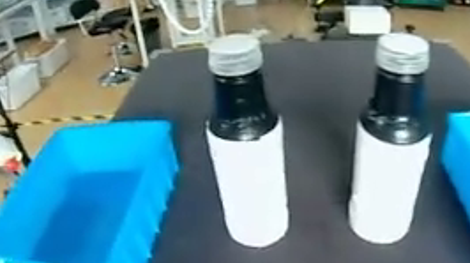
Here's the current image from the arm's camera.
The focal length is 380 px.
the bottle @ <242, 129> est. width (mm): 59
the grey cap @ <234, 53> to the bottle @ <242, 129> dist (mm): 60
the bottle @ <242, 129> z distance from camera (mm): 285
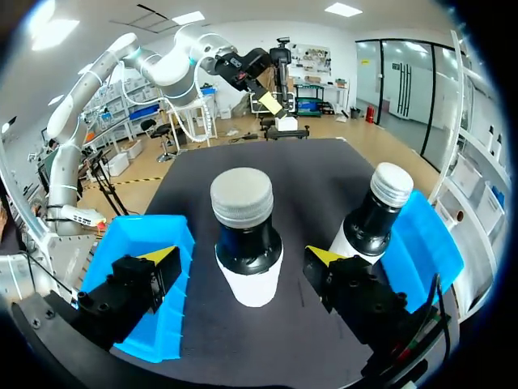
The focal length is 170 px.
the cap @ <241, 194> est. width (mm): 36
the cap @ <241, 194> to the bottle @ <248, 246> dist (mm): 40
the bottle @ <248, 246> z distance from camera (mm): 114
